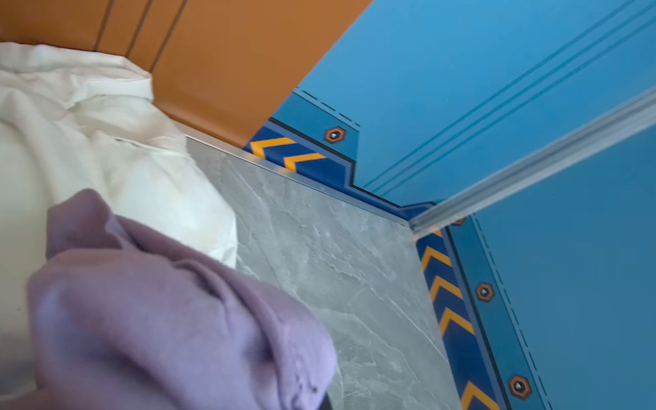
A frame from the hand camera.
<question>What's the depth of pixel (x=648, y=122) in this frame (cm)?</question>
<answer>72.7 cm.</answer>
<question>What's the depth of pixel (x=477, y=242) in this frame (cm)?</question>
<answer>91.9 cm.</answer>
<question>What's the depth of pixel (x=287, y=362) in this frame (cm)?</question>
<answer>7.9 cm.</answer>
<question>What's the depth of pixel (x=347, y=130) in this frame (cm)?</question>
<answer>67.7 cm.</answer>
